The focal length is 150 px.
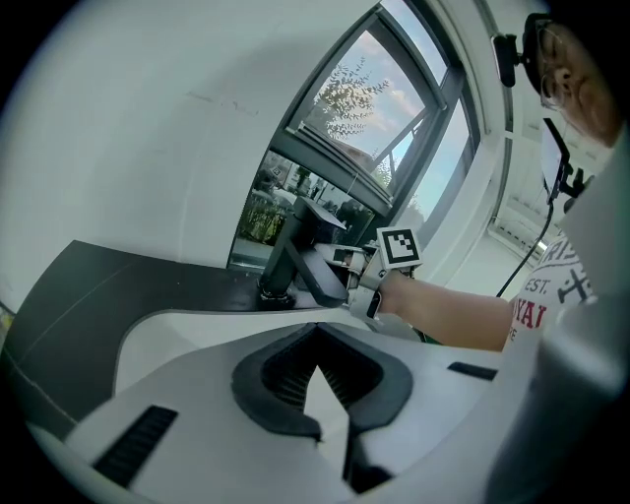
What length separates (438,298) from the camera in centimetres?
18.2

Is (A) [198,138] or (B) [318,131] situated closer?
(A) [198,138]

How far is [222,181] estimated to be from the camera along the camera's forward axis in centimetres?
20.6

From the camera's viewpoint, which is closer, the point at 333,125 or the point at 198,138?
the point at 198,138

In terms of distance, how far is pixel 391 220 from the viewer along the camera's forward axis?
2.762 feet

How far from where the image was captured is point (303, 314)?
285mm

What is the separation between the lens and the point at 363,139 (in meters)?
0.584

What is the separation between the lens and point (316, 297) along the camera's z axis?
152 millimetres

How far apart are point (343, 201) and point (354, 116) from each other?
42.3 centimetres

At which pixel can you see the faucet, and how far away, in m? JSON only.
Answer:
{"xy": [290, 250], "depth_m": 0.208}

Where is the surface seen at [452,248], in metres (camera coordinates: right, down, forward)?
(1.347, -0.021, 1.163)

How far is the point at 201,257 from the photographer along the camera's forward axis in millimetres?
249

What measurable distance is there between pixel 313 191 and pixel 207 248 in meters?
0.556

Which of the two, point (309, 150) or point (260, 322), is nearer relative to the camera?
point (260, 322)

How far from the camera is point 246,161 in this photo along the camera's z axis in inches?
8.17

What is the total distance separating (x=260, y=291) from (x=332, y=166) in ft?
1.753

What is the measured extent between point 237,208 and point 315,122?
491 millimetres

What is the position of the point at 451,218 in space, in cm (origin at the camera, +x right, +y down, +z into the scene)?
(132.8, -32.0, 114.1)
